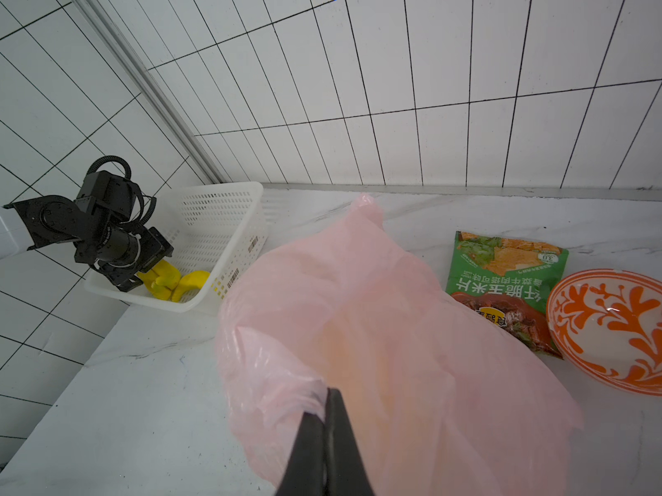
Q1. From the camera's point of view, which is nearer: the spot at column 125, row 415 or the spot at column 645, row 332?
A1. the spot at column 645, row 332

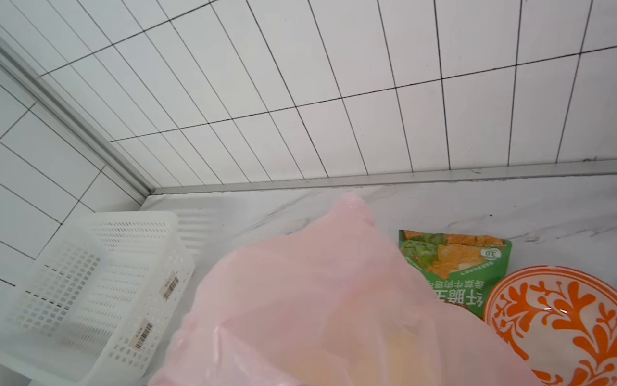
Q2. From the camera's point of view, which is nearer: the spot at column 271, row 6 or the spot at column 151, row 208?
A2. the spot at column 271, row 6

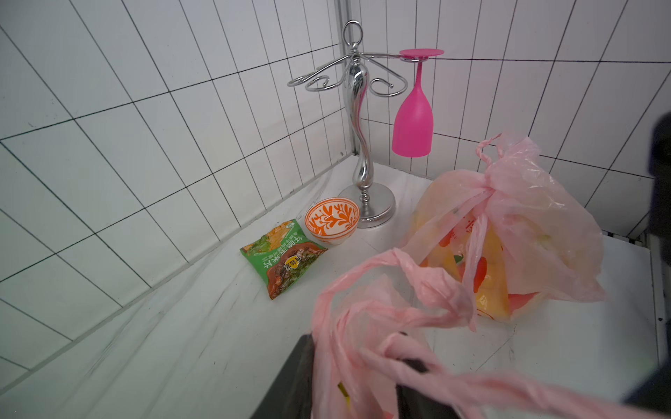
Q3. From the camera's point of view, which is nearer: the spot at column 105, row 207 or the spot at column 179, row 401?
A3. the spot at column 179, row 401

